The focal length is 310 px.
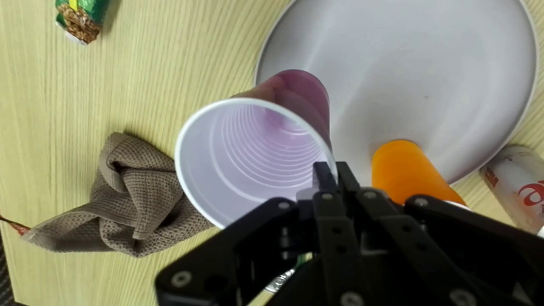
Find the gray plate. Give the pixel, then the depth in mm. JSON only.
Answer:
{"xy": [433, 76], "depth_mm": 303}

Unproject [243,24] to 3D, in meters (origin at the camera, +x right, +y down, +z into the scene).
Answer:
(-0.031, -0.123, 0.305)

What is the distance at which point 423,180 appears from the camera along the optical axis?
267 millimetres

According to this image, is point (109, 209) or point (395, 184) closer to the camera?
point (395, 184)

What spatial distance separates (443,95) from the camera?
312 millimetres

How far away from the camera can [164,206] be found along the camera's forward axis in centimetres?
38.4

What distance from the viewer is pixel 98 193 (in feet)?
1.430

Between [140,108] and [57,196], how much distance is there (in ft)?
0.776

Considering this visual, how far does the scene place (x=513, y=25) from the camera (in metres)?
0.266

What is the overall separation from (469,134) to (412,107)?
69mm

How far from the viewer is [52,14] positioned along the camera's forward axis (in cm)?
32.4

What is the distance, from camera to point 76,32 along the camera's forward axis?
0.307m

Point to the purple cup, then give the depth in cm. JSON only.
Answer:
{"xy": [250, 148], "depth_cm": 22.5}

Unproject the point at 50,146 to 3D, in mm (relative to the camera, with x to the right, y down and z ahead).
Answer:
(-305, -4, 422)

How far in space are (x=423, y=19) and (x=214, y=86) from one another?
0.706 ft

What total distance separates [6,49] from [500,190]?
55.5 cm

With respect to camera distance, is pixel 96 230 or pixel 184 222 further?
pixel 96 230

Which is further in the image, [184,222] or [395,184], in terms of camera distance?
[184,222]

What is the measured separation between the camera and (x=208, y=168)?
0.194 m
